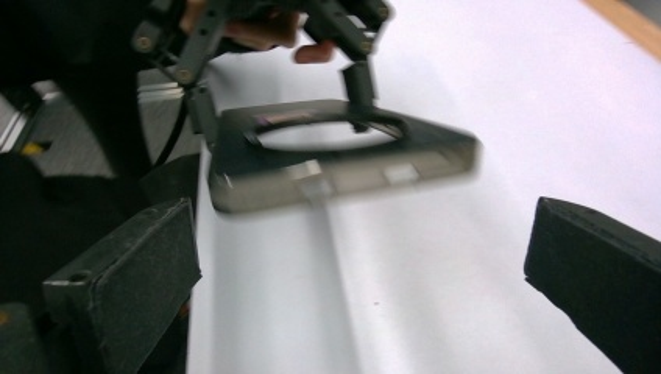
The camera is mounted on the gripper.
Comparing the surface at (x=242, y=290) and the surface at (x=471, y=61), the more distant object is the surface at (x=471, y=61).
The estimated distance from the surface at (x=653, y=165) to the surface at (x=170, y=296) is 38.0cm.
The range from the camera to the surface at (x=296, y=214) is 25.9cm.
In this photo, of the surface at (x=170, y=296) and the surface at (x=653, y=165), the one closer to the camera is the surface at (x=170, y=296).
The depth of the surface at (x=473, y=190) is 27.2cm.
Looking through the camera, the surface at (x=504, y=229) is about 25.0cm away.
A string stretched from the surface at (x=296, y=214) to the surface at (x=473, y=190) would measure 14.2cm.
